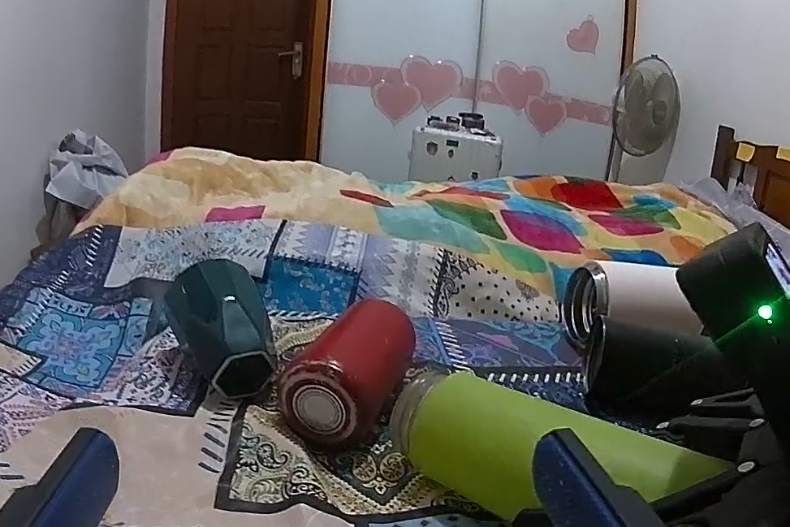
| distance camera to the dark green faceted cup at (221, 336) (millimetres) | 316 |
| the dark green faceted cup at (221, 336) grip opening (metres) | 0.061 |
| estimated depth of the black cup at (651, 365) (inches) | 12.0 |
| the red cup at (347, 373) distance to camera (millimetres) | 269 |
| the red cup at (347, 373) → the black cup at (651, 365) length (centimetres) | 22.7 |
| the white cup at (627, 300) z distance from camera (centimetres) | 37.8 |
